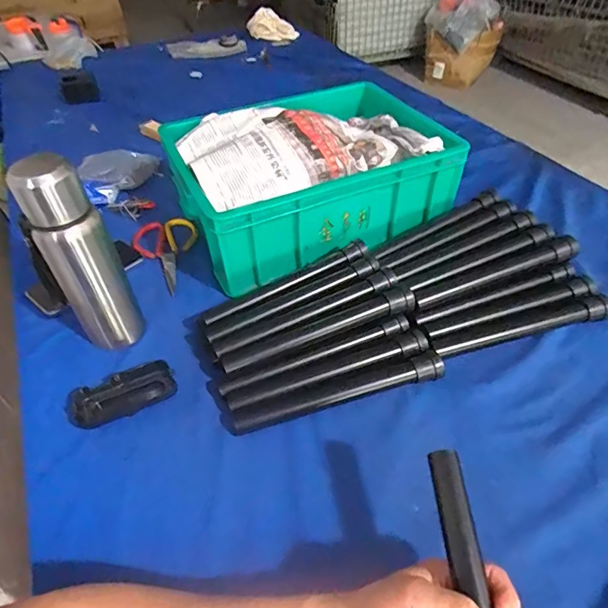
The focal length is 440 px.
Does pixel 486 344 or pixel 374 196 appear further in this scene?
pixel 374 196

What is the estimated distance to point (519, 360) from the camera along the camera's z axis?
1.767 ft

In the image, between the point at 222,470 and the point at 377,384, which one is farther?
the point at 377,384

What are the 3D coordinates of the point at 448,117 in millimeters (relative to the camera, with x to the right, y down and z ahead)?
(325, -419, 991)

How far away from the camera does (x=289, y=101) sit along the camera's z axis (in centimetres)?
79.2

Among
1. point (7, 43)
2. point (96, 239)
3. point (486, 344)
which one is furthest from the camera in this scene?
point (7, 43)

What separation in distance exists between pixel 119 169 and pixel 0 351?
61.6 centimetres

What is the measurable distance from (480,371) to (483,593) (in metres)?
0.270

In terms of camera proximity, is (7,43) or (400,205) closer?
(400,205)

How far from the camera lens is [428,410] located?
50.0 centimetres

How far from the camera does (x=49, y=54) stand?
1.357m

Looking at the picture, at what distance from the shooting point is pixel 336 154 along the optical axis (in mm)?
644

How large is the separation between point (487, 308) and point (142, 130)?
31.74 inches

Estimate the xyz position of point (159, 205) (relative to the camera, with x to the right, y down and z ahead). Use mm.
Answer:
(-259, -176, 792)

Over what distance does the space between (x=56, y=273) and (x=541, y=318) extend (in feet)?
1.937

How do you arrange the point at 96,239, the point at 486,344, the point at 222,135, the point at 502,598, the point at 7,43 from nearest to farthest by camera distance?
1. the point at 502,598
2. the point at 96,239
3. the point at 486,344
4. the point at 222,135
5. the point at 7,43

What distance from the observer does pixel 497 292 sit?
59.0 cm

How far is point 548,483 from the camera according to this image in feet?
1.445

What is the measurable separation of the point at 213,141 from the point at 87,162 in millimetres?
352

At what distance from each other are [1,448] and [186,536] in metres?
0.898

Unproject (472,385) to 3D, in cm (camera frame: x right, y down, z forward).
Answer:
(19.7, 9.6, 51.8)

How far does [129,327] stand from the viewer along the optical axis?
564 mm

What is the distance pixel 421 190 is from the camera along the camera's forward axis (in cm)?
66.1
